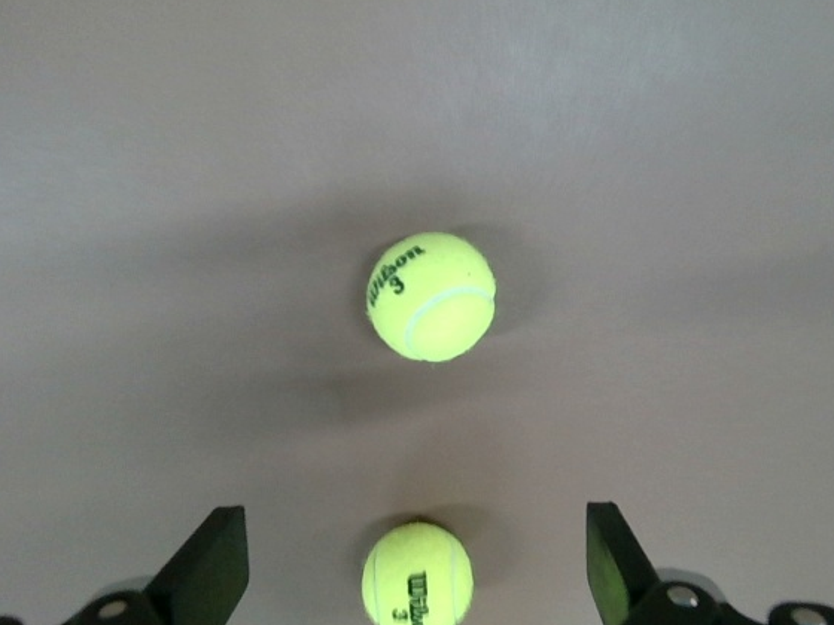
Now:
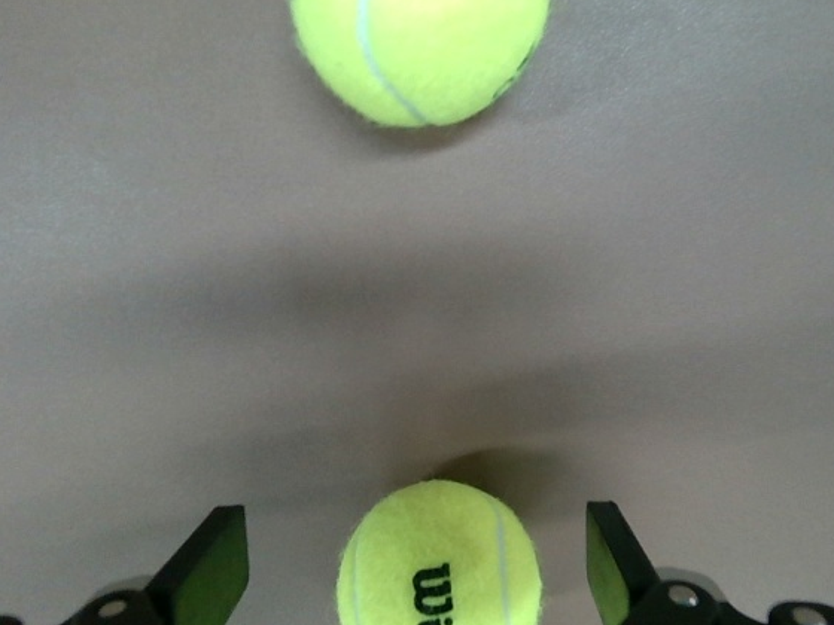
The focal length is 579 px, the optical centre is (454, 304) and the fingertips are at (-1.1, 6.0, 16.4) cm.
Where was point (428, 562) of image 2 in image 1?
[415, 571]
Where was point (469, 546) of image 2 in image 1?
[437, 563]
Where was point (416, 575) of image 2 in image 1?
[408, 577]
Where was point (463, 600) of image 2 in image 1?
[433, 592]
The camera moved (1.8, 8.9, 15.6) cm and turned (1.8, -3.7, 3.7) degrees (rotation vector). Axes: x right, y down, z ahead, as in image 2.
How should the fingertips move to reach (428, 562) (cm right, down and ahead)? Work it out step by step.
Same point in image 1: (415, 571)
Lens distortion: small
With the camera's turn undone = (415, 571) rotated by (-1.8, 3.7, -3.7) degrees = (470, 594)
Disparity in x = 470 - 428 = 42 px
Pixels from centre = 470 - 454 = 16 px
Depth = (focal length * move right - pixels from centre * move ahead) / disparity = (579 * 1.8 - 16 * 15.6) / 42 = (1042.2 - 249.6) / 42 = 792.6 / 42 = 18.9 cm
Right of the camera = (x - centre x) * depth / focal length = (428 - 454) * 18.9 / 579 = -0.8 cm
Down from the camera = (y - centre y) * depth / focal length = (562 - 304) * 18.9 / 579 = 8.4 cm
Offset = (right, down, depth) - fingertips = (-0.8, 8.4, 18.9) - (-1.1, 6.0, 16.4) = (0.3, 2.4, 2.5) cm
If I closed now, would that point be between the fingertips? no
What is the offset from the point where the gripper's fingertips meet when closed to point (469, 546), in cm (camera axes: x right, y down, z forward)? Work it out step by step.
Same point in image 1: (437, 563)
Lens distortion: small, but there's too little parallax to triangulate reliably
Depth by eye: about 18.2 cm
Right of the camera = (x - centre x) * depth / focal length = (469 - 454) * 18.2 / 579 = 0.5 cm
Down from the camera = (y - centre y) * depth / focal length = (546 - 304) * 18.2 / 579 = 7.6 cm
Offset = (right, down, depth) - fingertips = (0.5, 7.6, 18.2) - (-1.1, 6.0, 16.4) = (1.6, 1.6, 1.8) cm
If I closed now, would that point be between the fingertips? no
